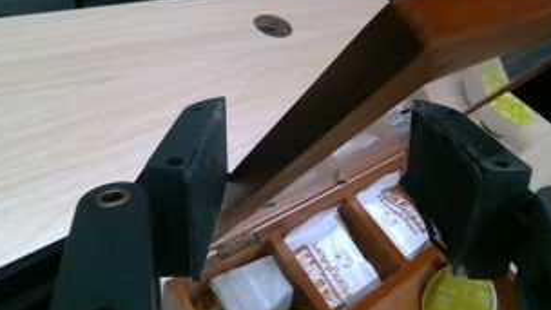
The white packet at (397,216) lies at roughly 27.9 cm from the camera.
